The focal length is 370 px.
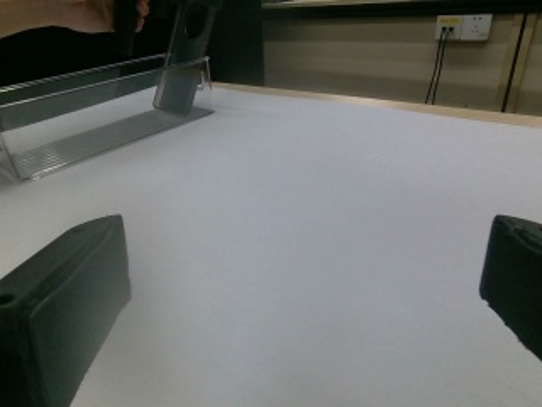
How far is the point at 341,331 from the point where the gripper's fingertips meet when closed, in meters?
0.086

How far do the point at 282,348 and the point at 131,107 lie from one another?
1.119ft

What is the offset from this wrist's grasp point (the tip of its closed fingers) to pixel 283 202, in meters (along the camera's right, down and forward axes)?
(0.001, -0.007, 0.170)

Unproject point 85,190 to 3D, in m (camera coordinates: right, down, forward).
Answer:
(-0.166, -0.011, 0.329)

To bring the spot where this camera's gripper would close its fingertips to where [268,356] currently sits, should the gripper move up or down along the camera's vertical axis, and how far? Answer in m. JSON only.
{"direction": "down", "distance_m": 0.063}

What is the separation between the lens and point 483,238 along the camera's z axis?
0.223m

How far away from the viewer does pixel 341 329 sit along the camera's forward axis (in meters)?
0.175

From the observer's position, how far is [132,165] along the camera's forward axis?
1.216 feet

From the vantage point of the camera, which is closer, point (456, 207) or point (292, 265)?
point (292, 265)

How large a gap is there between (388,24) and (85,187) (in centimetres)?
143.0

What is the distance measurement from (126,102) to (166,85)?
0.186 feet

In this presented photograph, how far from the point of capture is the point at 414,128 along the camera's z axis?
0.393 metres

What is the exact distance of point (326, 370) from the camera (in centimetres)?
15.7

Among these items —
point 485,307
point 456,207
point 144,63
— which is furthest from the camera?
point 144,63

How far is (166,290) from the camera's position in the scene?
20.9 cm

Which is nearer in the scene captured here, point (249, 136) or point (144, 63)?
point (249, 136)

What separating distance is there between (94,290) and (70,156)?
13.99 inches

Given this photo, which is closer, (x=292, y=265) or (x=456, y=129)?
(x=292, y=265)

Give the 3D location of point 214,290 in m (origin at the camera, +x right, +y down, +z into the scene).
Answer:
(-0.032, 0.049, 0.206)

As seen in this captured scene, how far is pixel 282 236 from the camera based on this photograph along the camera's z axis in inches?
9.63

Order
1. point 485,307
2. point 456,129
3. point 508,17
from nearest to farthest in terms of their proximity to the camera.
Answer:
point 485,307
point 456,129
point 508,17

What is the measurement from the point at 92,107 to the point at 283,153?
0.674 ft

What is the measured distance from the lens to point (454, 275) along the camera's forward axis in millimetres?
198

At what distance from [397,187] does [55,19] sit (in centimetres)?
38.3

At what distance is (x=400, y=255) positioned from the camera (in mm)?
217

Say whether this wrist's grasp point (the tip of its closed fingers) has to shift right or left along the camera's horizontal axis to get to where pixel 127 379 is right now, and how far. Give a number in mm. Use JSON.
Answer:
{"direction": "left", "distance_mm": 72}

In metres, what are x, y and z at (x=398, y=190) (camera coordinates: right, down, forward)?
(0.098, -0.010, 0.281)
